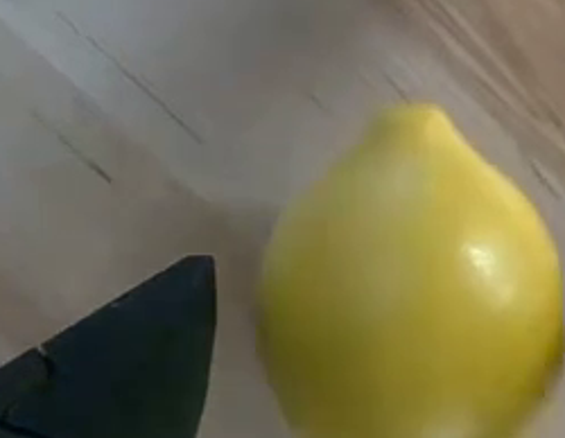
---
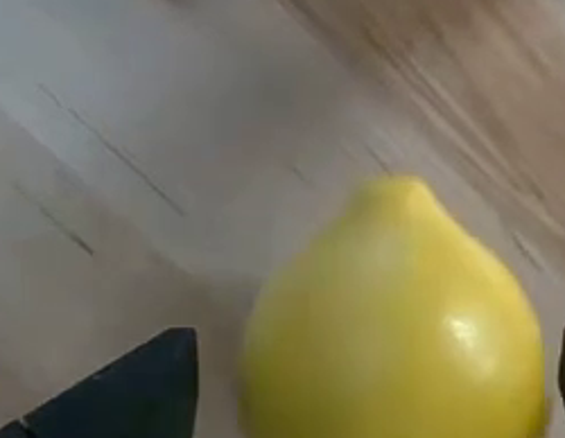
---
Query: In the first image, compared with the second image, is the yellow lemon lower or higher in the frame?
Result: higher
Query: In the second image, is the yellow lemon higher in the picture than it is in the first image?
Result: no
